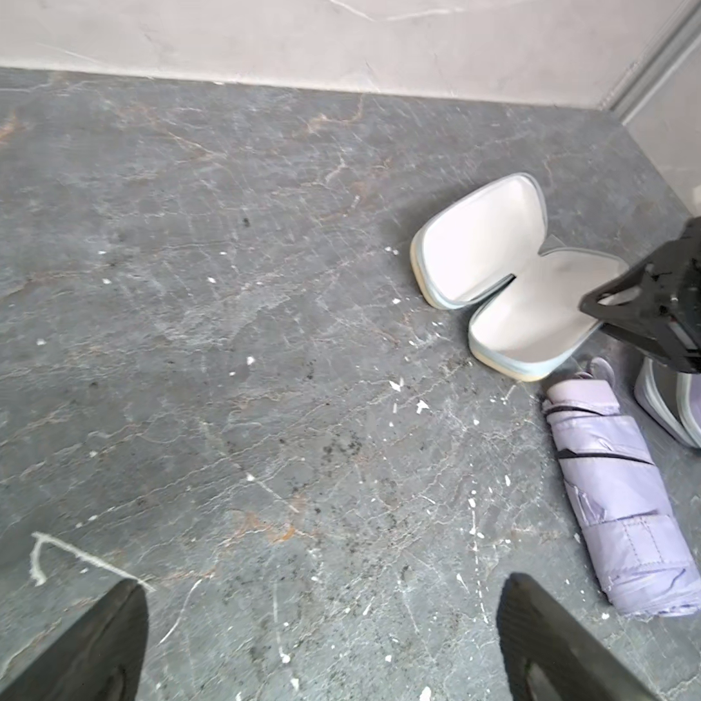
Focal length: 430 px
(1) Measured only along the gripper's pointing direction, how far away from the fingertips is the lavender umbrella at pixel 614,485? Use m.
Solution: 0.172 m
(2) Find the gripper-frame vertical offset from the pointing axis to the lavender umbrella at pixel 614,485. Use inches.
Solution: 4.8 in down
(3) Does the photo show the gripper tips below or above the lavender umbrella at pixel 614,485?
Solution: below
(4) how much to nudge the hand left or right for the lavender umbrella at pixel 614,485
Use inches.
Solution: 8.1 in to the right
